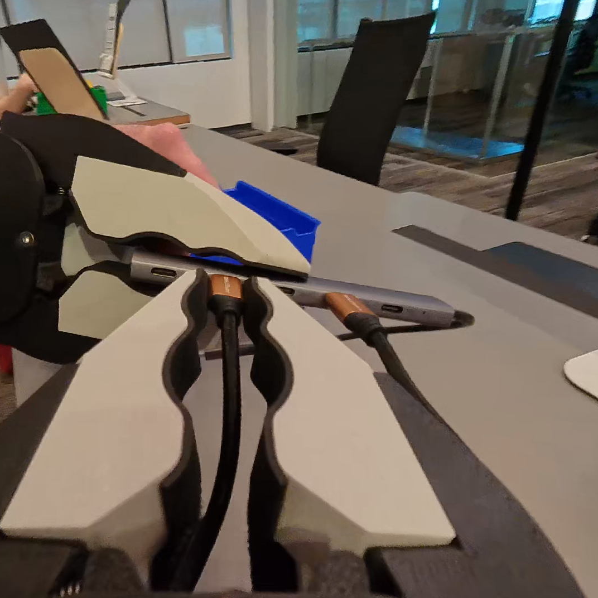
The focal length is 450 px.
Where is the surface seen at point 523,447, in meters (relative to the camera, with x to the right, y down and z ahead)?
(0.163, 0.113, 0.368)

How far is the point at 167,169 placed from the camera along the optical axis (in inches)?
6.04

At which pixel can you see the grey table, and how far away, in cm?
(501, 454), 36.1 cm

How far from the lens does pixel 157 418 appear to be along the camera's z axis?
0.077 m

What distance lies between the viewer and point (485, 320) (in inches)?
20.82

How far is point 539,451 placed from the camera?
0.365m

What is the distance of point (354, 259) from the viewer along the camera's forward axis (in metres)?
0.668

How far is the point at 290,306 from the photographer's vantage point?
0.116 m

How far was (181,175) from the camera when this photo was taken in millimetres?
154

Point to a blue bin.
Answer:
(274,216)

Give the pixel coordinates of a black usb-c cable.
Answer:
(225,289)

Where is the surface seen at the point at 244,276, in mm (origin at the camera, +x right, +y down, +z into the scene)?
(-21, -8, 155)

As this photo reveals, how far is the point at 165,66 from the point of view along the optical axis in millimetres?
4734

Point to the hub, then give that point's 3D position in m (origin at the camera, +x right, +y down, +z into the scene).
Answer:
(385, 300), at (0.029, 0.001, 0.170)

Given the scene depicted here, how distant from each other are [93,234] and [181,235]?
0.033 meters
